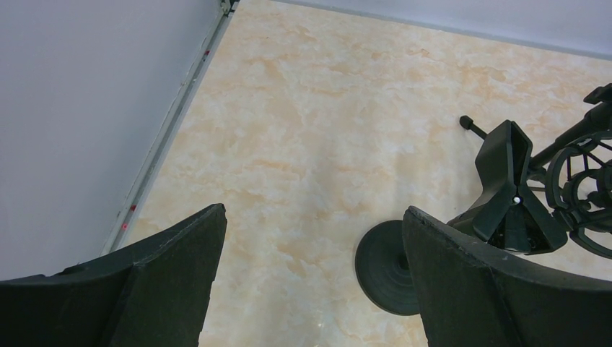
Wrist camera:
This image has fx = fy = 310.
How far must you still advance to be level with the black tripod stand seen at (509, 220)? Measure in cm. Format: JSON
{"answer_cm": 1.0}

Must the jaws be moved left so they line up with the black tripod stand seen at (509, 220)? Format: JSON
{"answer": false}

